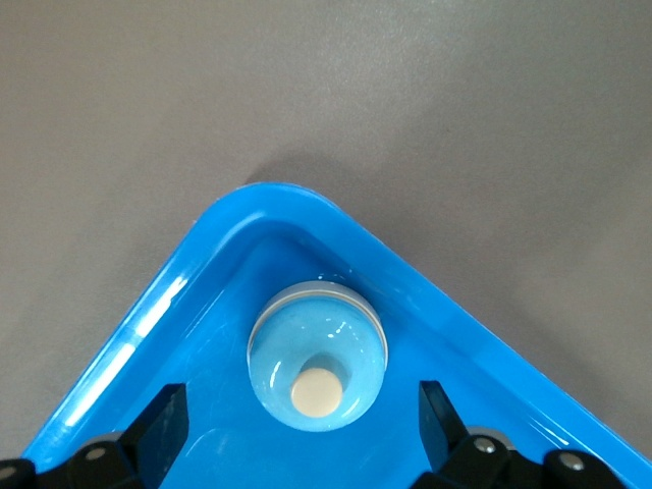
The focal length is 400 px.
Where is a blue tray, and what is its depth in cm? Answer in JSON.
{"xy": [164, 306], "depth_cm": 15.1}
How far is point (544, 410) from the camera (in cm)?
16.6
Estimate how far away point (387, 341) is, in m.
0.19
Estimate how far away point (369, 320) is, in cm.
17.1
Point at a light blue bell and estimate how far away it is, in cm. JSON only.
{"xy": [318, 357], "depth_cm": 15.4}
